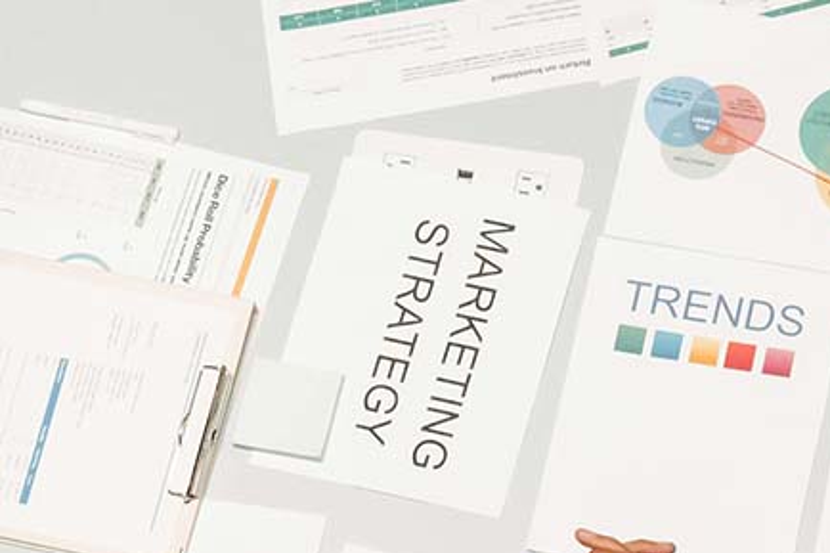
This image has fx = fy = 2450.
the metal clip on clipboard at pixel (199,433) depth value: 203 centimeters
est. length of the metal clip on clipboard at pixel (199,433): 11 centimeters
